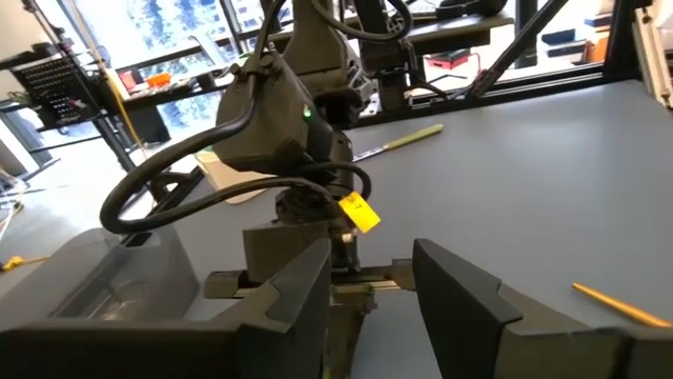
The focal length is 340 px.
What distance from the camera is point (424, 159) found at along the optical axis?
1.613 ft

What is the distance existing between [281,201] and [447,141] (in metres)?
0.361

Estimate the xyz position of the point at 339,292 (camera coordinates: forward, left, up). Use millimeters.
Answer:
(240, 0, -70)

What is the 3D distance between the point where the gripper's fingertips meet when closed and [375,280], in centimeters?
13.7

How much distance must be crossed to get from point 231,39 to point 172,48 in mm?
553

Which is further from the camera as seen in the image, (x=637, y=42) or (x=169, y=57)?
(x=169, y=57)

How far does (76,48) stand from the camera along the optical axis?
1.938 m

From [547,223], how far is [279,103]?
286 millimetres

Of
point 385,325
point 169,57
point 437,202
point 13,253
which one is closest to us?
point 385,325

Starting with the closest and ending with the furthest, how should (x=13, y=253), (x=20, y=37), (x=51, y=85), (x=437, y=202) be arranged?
(x=437, y=202), (x=51, y=85), (x=20, y=37), (x=13, y=253)

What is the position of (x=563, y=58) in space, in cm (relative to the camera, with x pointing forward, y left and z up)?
(263.9, -175.1, 105.3)

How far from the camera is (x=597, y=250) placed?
0.292m

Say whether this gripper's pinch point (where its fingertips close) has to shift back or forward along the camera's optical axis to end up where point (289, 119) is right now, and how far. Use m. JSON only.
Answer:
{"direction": "forward", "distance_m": 0.086}

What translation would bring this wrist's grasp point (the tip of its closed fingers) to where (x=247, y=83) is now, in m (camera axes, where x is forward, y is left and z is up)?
(0.091, 0.065, 0.084)

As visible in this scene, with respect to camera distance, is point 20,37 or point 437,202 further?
point 20,37

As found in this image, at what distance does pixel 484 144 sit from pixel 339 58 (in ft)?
1.048

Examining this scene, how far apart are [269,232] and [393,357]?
139mm

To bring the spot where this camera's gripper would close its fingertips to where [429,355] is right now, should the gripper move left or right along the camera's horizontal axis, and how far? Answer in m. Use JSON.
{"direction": "right", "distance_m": 0.057}

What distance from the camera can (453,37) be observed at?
2.980 feet

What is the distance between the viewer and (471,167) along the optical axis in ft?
1.457

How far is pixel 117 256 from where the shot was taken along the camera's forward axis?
1.297 ft

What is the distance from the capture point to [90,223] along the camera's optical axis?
2.617 metres

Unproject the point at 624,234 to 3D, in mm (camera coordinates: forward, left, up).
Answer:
(299, -253, -37)

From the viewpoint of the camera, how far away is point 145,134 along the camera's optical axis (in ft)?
11.488

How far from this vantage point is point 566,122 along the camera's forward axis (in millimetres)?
481

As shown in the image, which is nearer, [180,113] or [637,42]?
[637,42]

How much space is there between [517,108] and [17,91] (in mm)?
2861
